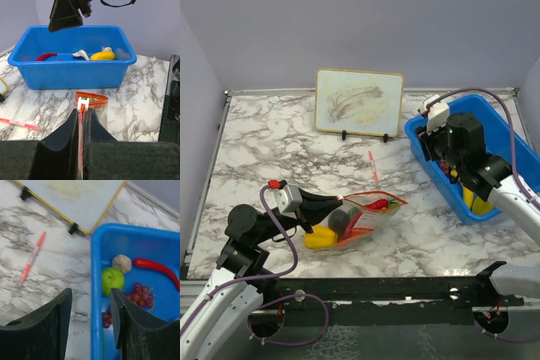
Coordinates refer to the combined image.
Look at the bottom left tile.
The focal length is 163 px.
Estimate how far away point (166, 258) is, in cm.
42.4
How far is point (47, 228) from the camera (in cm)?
40.8
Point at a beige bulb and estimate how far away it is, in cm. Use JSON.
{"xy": [122, 263], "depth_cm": 38.3}
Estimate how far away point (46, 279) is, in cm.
37.6
